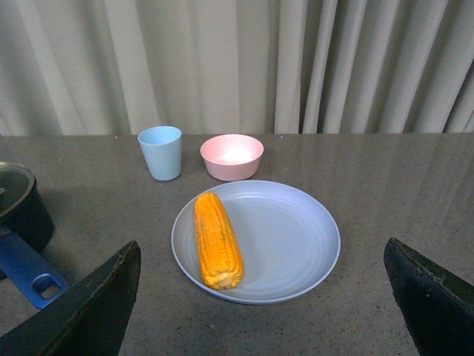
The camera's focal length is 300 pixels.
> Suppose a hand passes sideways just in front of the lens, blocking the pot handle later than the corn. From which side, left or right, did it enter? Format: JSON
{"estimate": "right"}
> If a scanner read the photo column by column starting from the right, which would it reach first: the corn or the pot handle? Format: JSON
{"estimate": "the corn"}
